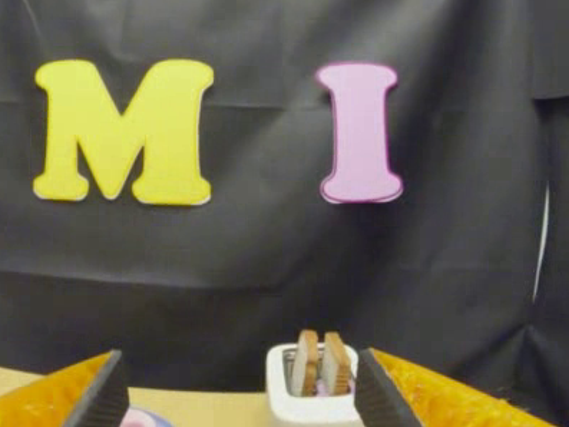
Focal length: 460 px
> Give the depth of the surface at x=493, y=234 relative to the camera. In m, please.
Somewhere near 0.890 m.
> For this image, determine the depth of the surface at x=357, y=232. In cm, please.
Looks like 86.8 cm.
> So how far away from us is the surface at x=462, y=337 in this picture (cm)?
The surface at x=462, y=337 sits about 90.6 cm away.
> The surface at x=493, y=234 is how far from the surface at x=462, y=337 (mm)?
It comes to 259 mm.
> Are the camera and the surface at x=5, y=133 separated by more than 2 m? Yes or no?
No.
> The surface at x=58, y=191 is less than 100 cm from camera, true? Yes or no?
Yes.
